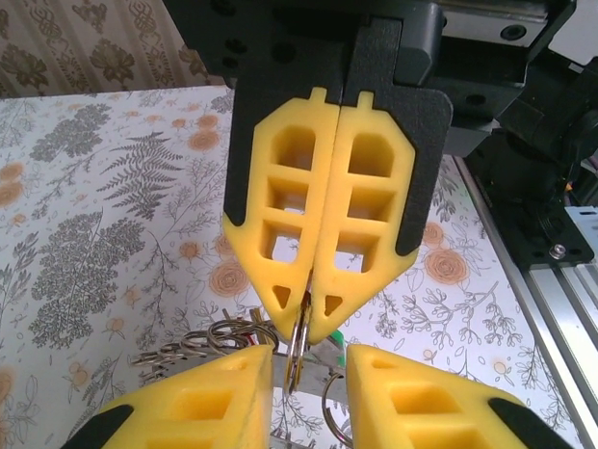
Under 61 cm from the camera, pixel (142,382)? Reply YES or NO. Answer: YES
Judging by depth only, is pixel (146,247) nearer to the viewer than pixel (318,312)? Reply YES or NO. Answer: NO
Depth reading at pixel (215,205)? (in cm) Roughly is fine. Answer: Around 41 cm
I want to know how far pixel (208,278) is from the camera. (in cm) Roughly is fine. Answer: Around 35 cm
